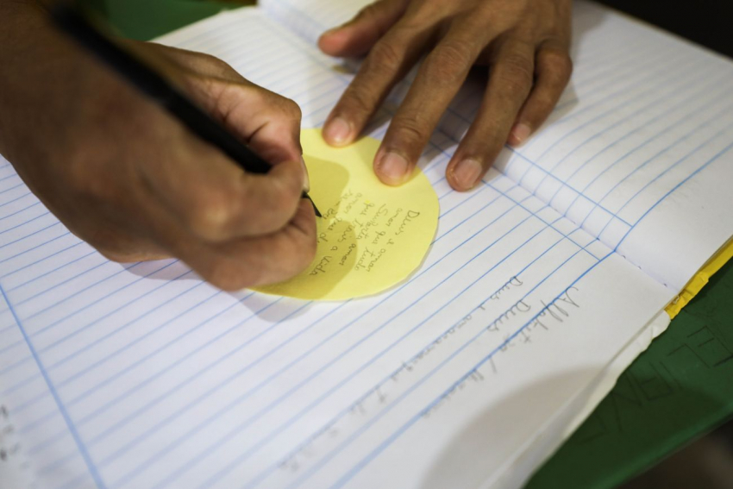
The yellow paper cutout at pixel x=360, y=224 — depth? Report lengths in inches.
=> 10.3in
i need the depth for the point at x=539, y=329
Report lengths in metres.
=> 0.230m
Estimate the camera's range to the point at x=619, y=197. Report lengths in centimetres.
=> 26.7cm
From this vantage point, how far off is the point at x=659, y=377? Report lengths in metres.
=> 0.229m
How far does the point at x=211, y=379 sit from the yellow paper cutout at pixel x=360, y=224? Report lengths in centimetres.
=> 9.4cm
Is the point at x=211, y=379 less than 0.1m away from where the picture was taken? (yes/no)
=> No
